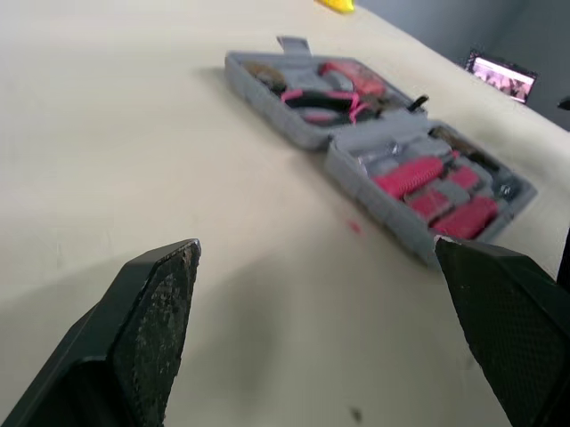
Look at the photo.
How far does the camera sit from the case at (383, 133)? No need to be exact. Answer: 29 centimeters
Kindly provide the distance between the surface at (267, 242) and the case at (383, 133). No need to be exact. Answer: 17 centimeters
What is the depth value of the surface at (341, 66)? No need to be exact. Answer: 37 centimeters
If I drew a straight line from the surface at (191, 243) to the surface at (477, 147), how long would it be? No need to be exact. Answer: 33 centimeters
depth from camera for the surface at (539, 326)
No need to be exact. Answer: 6 centimeters
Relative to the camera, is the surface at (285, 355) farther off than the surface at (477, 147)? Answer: no
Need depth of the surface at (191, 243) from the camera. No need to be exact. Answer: 10 centimeters
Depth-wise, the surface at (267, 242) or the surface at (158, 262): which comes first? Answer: the surface at (158, 262)
